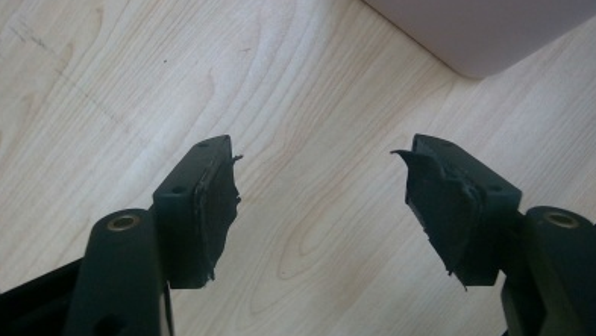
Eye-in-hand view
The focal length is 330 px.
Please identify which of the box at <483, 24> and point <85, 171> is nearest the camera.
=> The box at <483, 24>.
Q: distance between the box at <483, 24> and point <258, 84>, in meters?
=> Around 0.136 m.
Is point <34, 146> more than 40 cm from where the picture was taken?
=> No.
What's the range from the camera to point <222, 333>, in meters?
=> Around 0.218 m.
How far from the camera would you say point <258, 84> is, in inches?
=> Around 8.9 in.
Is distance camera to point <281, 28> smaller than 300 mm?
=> Yes.
